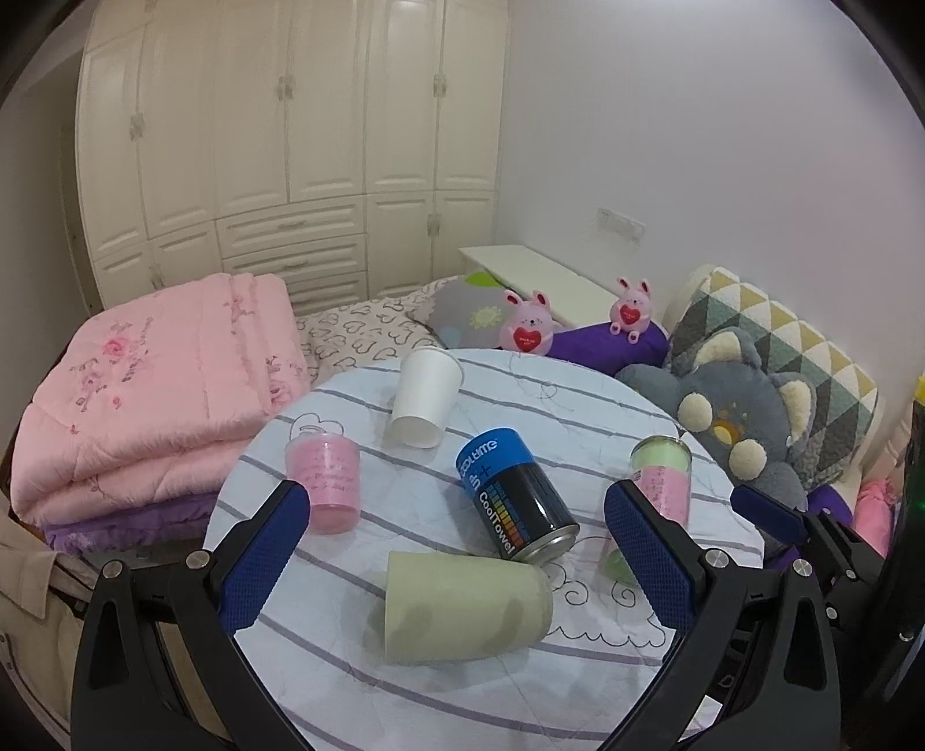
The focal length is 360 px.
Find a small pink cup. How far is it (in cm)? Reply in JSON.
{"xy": [322, 463], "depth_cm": 26.1}
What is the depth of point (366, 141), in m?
1.44
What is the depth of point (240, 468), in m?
0.31
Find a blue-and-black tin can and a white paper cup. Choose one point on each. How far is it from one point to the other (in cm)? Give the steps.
Blue-and-black tin can: pixel (528, 523), depth ≈ 23.3 cm
White paper cup: pixel (432, 374), depth ≈ 35.6 cm
Offset in the image plane ≈ 13.0 cm
Depth offset = 35.6 − 23.3 = 12.3 cm
Straight-line distance = √(offset in the image plane² + depth offset²) = √(13.0² + 12.3²) = 17.9 cm
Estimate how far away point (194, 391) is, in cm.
63.9
